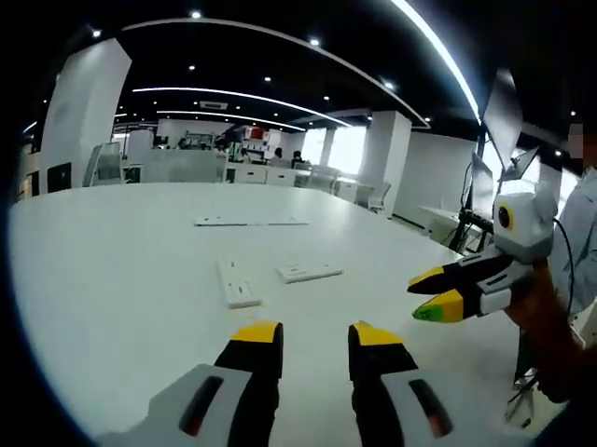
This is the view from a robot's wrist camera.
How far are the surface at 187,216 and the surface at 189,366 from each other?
37.9 cm

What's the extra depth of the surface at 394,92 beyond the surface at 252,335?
275.9 cm

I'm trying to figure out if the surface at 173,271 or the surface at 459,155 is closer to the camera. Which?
the surface at 173,271

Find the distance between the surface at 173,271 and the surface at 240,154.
581.4 cm

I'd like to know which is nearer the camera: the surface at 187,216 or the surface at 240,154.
the surface at 187,216

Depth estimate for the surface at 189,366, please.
10.8 cm

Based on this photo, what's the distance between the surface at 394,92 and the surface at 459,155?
215.4 cm

